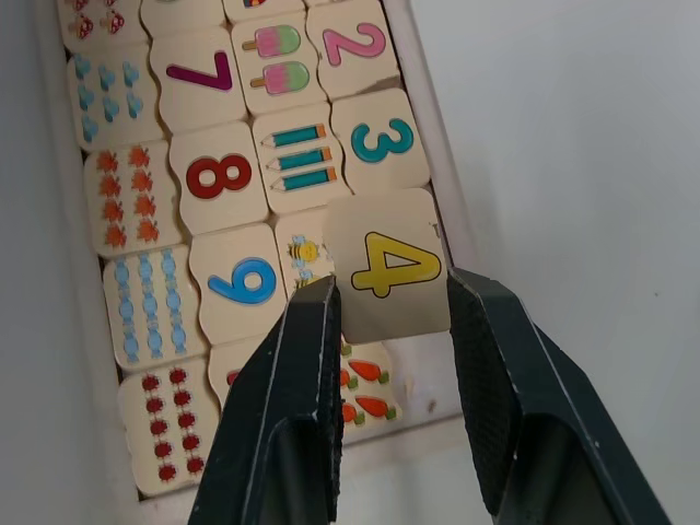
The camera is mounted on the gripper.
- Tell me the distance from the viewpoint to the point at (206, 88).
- approximately 145 millimetres
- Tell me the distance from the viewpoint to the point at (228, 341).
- approximately 134 millimetres
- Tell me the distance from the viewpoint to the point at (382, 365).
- approximately 136 millimetres
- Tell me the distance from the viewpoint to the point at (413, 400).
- approximately 137 millimetres
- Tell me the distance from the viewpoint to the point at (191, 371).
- approximately 133 millimetres
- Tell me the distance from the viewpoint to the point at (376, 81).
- approximately 149 millimetres
